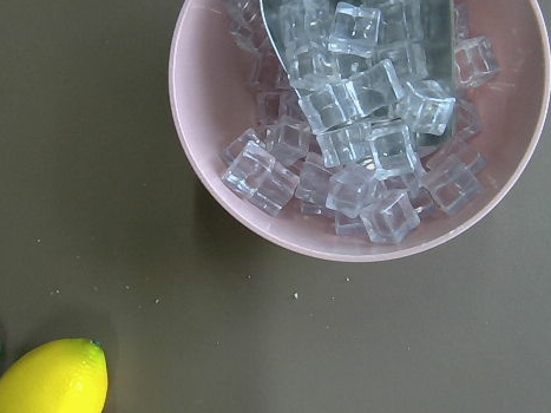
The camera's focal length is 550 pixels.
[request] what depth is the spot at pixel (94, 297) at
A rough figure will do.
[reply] 39 cm
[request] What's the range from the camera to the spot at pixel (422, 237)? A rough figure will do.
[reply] 29 cm
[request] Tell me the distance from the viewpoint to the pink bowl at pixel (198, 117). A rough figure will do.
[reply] 32 cm
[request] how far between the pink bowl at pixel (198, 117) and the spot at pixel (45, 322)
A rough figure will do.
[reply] 20 cm
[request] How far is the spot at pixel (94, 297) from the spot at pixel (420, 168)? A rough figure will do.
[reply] 24 cm
